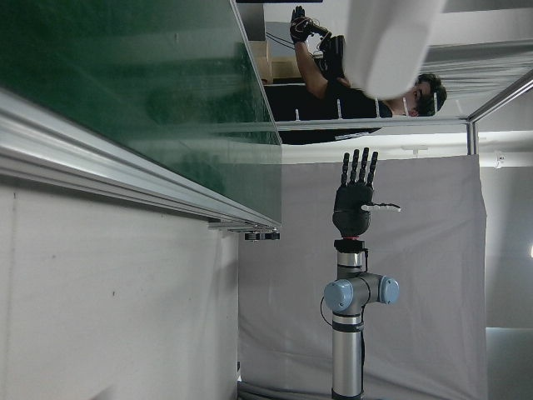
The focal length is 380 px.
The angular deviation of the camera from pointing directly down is 84 deg.
